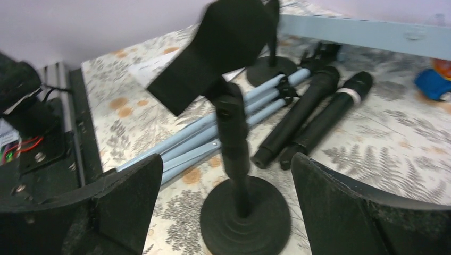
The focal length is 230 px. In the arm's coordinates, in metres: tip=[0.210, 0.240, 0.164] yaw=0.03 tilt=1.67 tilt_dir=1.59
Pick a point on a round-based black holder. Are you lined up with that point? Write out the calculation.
Round-based black holder: at (251, 235)
Where the gripper would land if lowered straight down: (243, 239)
Offset right in the picture ≈ 0.009 m
Offset up in the picture ≈ 0.004 m
Picture right, in the arm's axes = (cos(yaw), sin(yaw)) = (cos(0.03), sin(0.03)) = (1.000, 0.030)
Picture up, in the arm's axes = (-sin(yaw), cos(yaw)) = (-0.030, 1.000)
Move = offset right * picture right + offset up * picture up = 0.009 * (1.000, 0.030) + 0.004 * (-0.030, 1.000) = (0.009, 0.004) m
Target = tip + move = (0.210, 0.240) + (0.009, 0.004) = (0.219, 0.244) m
Length of the move = sqrt(0.009^2 + 0.004^2) = 0.010 m
Lined up (within 0.02 m)? 0.010 < 0.02, so yes
